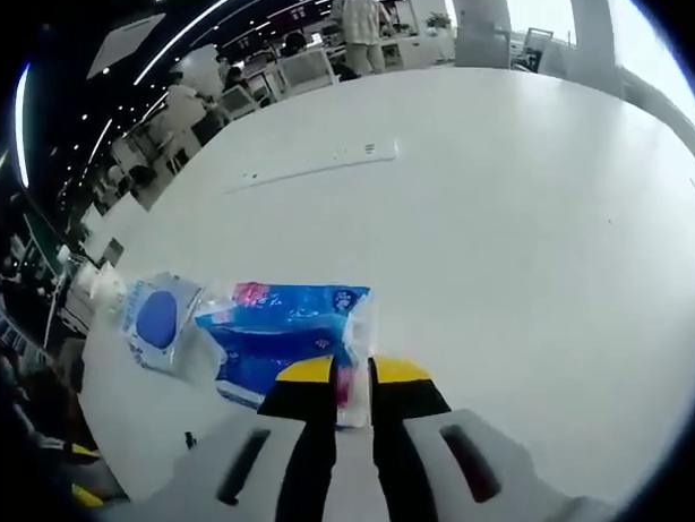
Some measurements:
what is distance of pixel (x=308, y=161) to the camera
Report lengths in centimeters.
34.0

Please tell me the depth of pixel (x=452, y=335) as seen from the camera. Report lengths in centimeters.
14.2

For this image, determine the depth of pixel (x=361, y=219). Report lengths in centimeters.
23.1

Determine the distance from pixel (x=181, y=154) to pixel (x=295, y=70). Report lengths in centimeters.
335.7

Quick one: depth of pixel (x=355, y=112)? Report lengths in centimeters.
41.8

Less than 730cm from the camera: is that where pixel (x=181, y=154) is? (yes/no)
yes

